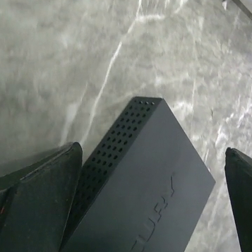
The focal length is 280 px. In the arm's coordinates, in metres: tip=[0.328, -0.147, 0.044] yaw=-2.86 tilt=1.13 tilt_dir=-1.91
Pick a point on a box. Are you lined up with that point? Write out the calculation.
Box: pixel (141, 209)
Where the gripper would land if lowered straight down: (134, 149)
Gap right in the picture ≈ 0.005 m
Gap up in the picture ≈ -0.037 m
Picture right, in the arm's axes = (cos(yaw), sin(yaw)) = (cos(-2.86), sin(-2.86)) = (-0.961, -0.278)
Picture up, in the arm's axes = (-sin(yaw), cos(yaw)) = (0.278, -0.961)
Move = gap right × picture right + gap up × picture up = 0.005 × (-0.961, -0.278) + (-0.037) × (0.278, -0.961) = (-0.015, 0.034) m
Target = tip + move = (0.328, -0.147) + (-0.015, 0.034) = (0.313, -0.113) m
Distance to move = √((-0.015)² + 0.034²) = 0.037 m
Lined up (within 0.02 m)? 0.037 ≥ 0.02, so no
